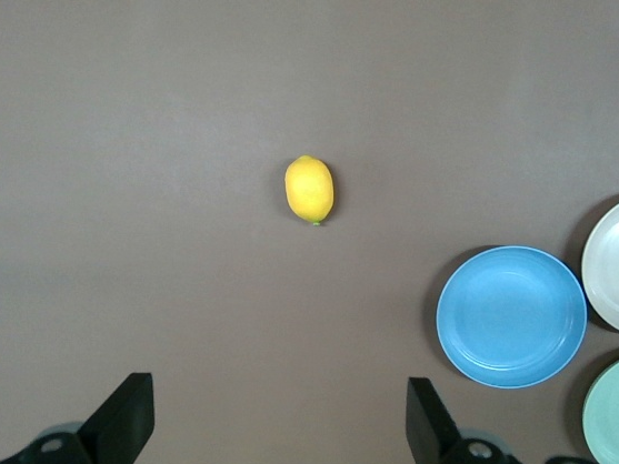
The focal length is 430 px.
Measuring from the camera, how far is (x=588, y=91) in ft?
1.856

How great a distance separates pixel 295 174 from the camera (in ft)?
1.831

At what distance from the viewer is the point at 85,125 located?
0.620 m

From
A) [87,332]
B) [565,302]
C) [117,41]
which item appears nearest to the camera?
[565,302]

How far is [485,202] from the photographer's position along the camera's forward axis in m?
0.587

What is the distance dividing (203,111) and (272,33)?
0.143m

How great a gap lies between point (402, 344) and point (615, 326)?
0.274 metres

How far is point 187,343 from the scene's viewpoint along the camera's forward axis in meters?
0.636

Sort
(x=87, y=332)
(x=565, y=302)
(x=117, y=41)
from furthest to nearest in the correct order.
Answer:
(x=87, y=332)
(x=117, y=41)
(x=565, y=302)

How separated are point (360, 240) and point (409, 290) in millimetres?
98

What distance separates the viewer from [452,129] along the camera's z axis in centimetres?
58.3

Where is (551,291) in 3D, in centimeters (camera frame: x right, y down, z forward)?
(32.3, 7.9, 57.0)

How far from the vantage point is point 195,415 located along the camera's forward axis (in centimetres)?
64.3

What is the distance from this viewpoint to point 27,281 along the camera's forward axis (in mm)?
648

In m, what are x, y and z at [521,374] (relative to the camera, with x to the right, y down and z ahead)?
(0.288, 0.194, 0.579)

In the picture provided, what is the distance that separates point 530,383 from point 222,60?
60.8 cm

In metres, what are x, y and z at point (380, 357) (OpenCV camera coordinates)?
(0.101, 0.180, 0.613)

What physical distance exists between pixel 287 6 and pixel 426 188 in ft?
1.024

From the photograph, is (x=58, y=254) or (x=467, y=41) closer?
(x=467, y=41)

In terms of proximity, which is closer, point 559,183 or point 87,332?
point 559,183

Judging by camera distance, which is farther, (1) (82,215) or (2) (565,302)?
(1) (82,215)

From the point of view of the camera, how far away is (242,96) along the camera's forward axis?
600 mm

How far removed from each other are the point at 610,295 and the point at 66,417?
0.810 meters
